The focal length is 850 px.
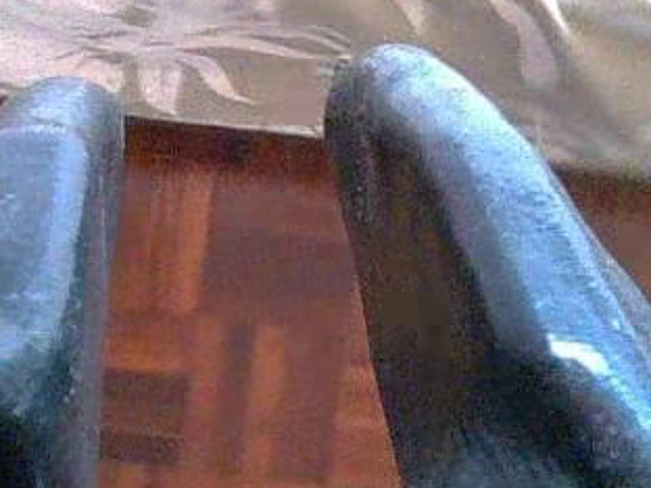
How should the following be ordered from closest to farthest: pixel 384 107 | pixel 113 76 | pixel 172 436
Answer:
pixel 384 107, pixel 113 76, pixel 172 436

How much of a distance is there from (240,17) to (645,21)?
0.566 ft

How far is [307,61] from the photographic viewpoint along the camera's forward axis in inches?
16.33

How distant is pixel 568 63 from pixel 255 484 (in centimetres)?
47.2

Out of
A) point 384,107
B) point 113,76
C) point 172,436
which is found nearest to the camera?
point 384,107

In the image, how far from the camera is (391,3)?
0.350 m

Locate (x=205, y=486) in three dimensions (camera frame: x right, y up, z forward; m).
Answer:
(-0.106, -0.209, 0.718)

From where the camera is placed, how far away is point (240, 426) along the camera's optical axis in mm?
721

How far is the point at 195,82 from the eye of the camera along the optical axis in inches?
17.57

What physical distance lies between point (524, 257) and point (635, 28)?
1.129 feet

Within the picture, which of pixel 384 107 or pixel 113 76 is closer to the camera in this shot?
pixel 384 107

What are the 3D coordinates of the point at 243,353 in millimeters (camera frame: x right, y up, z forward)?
(-74, -94, 719)

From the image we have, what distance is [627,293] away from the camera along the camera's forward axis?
66mm

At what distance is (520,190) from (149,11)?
32.1 cm

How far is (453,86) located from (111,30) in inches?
12.96

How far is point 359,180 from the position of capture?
0.295ft

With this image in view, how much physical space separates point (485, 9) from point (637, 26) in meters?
0.070

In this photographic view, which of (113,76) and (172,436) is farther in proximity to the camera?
(172,436)

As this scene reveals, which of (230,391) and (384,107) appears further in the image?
(230,391)

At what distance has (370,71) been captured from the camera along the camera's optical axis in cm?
8.9

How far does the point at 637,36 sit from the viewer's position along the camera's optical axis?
0.381m

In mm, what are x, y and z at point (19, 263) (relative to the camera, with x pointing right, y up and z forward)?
(-23, -1, 59)

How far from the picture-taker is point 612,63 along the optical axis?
1.316 feet
